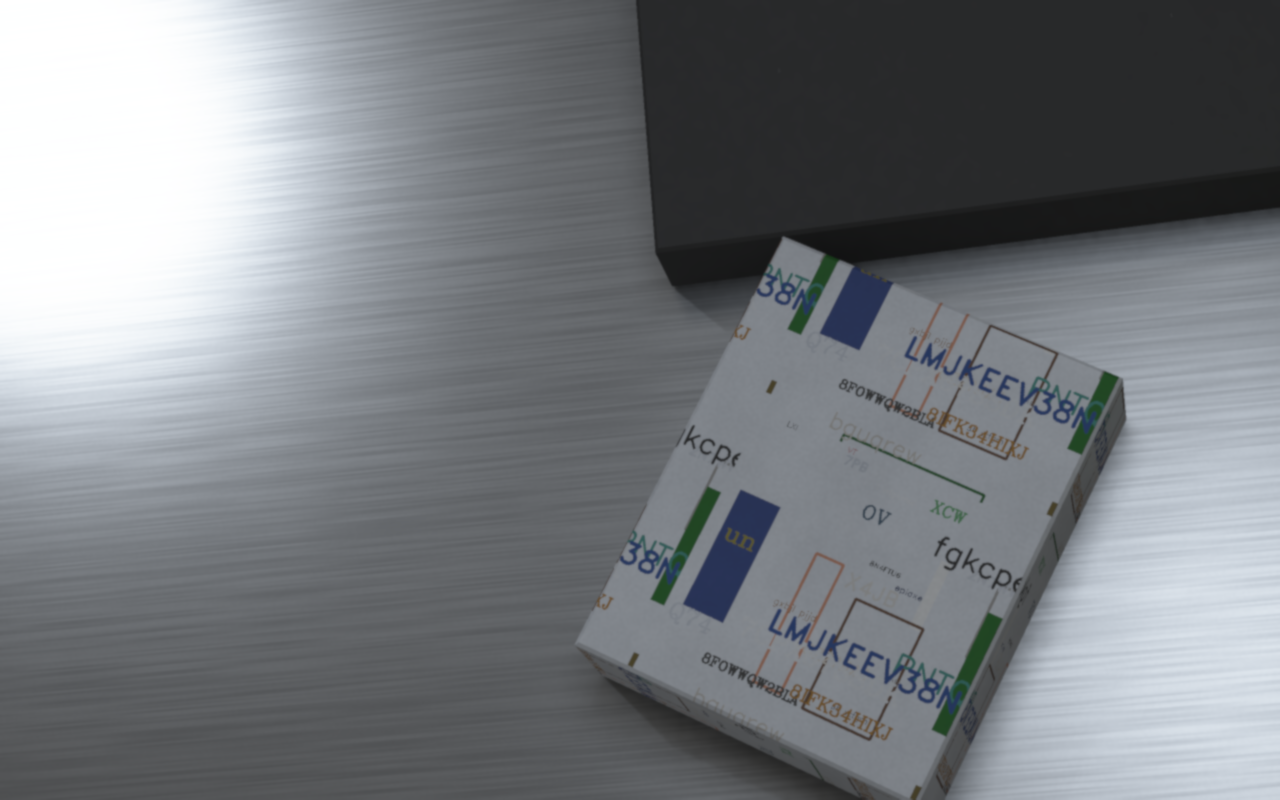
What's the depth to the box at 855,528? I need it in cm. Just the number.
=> 59.5
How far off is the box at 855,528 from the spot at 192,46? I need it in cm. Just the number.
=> 20.6
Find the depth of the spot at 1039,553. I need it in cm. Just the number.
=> 58.8
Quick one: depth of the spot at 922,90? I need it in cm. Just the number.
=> 62.9
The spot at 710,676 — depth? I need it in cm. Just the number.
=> 59.1
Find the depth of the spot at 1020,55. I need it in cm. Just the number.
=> 62.7
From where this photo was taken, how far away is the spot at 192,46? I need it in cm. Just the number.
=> 69.0
